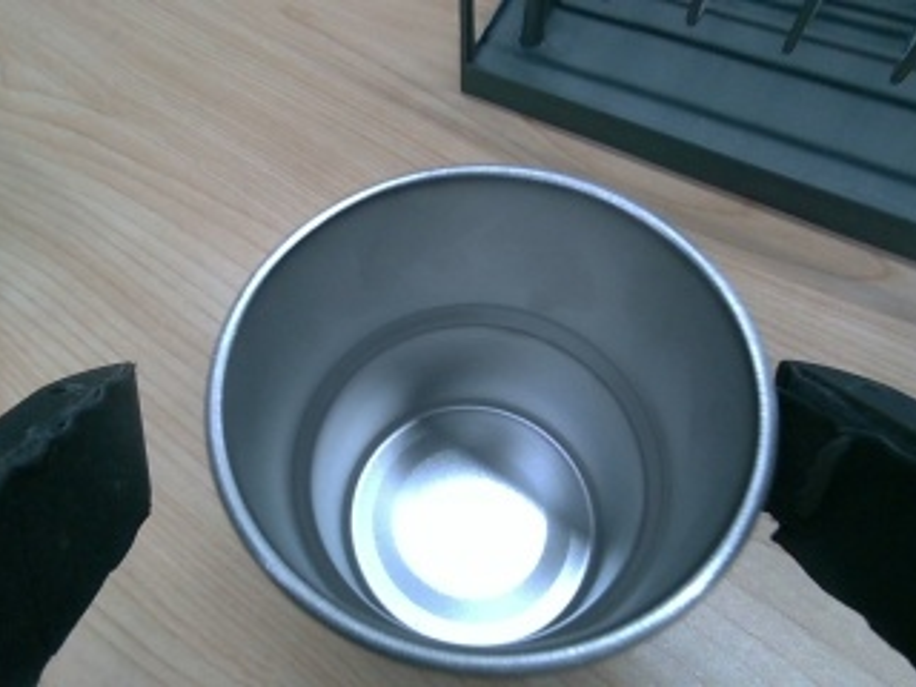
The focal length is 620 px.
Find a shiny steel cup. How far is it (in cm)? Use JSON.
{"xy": [493, 410], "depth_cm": 15.1}
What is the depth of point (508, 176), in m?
0.107
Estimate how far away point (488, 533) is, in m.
0.144
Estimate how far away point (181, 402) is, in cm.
18.5
